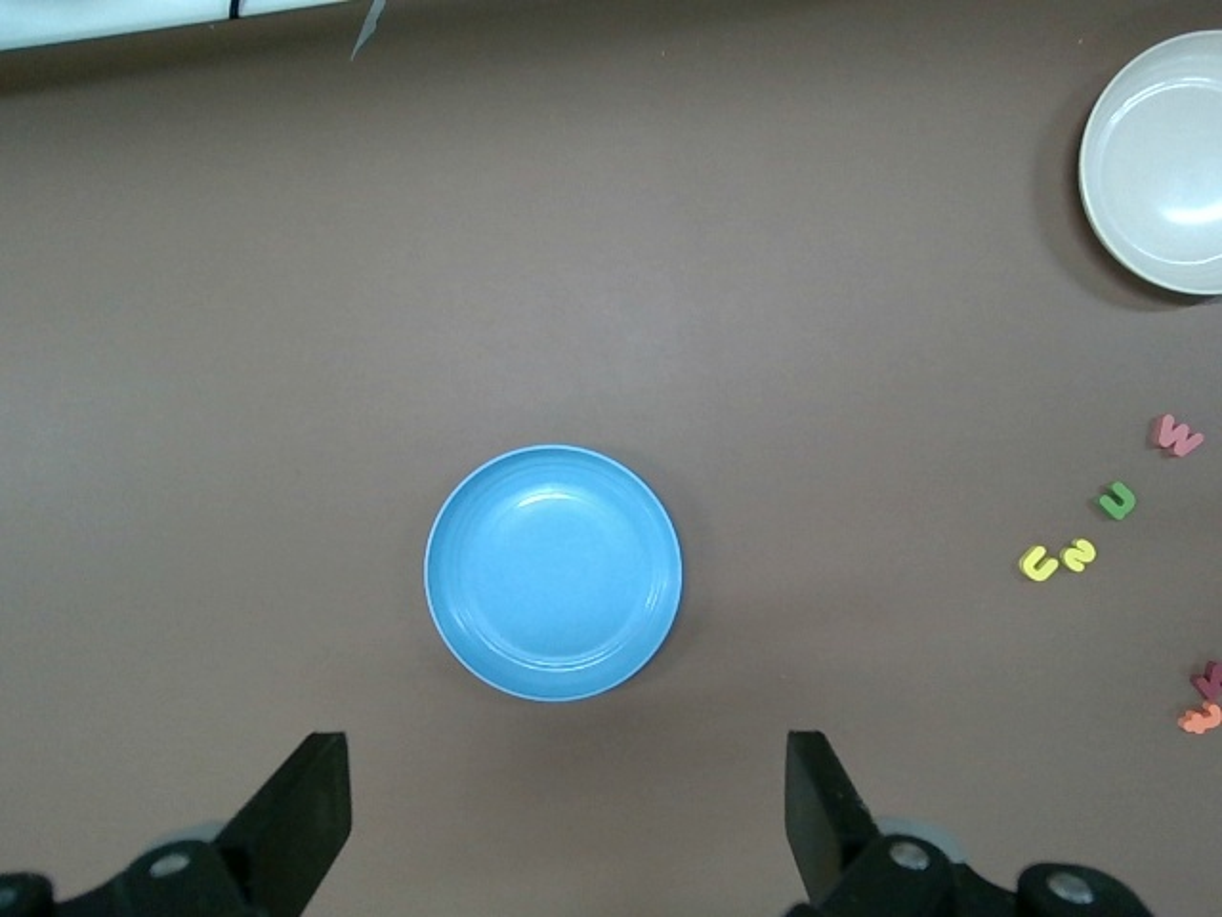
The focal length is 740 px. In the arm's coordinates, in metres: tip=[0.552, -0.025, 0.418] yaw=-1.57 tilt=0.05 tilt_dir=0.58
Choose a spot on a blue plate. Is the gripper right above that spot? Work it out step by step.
Blue plate: at (554, 564)
Going straight down, the gripper lands at: (619, 521)
Gap right in the picture ≈ -0.052 m
Gap up in the picture ≈ -0.033 m
Picture right, in the arm's axes = (cos(yaw), sin(yaw)) = (cos(-1.57), sin(-1.57)) = (0.001, -1.000)
Picture up, in the arm's axes = (-sin(yaw), cos(yaw)) = (1.000, 0.001)
Move = gap right × picture right + gap up × picture up = -0.052 × (0.001, -1.000) + (-0.033) × (1.000, 0.001) = (-0.033, 0.052) m
New position = tip + move = (0.552, -0.025) + (-0.033, 0.052) = (0.519, 0.027) m
Distance to move = √((-0.033)² + 0.052²) = 0.062 m
Lined up (within 0.02 m)? 0.062 ≥ 0.02, so no
